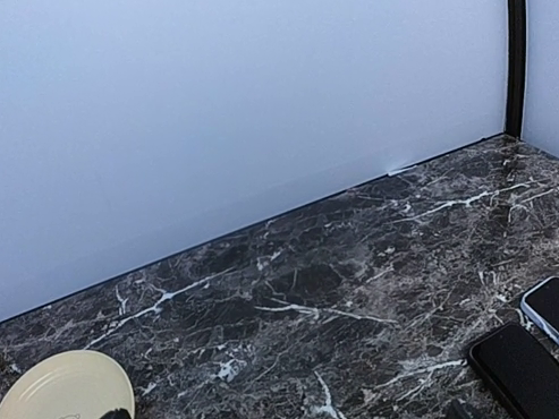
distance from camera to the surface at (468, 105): 721 mm.
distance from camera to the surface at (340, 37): 567 mm.
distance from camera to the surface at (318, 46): 559 mm.
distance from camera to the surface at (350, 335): 400 mm.
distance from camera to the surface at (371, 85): 622 mm.
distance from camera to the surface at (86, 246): 554 mm.
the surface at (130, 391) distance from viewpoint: 348 mm.
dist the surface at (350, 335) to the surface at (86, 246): 416 mm.
